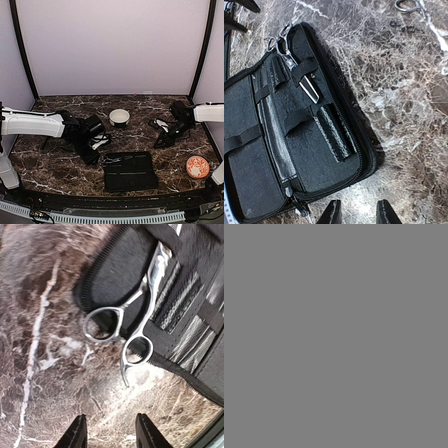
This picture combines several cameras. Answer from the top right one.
**Question:** Should the TCP slide left or right to align with the case at <278, 150>?
**Answer:** Left, judging by the image.

**Question:** If the end effector should aim straight at the scissors at <283, 47>, what in-plane move is needed? Measure in mm.
**Answer:** Translate 108 mm to the left and 89 mm up.

**Question:** How far past the fingertips, in the pointing direction, is the scissors at <283, 47>? Measure in mm.
**Answer:** The scissors at <283, 47>: 175 mm.

**Question:** How far off is the case at <278, 150> from whoever took this picture? Measure in mm.
**Answer:** 185 mm, roughly.

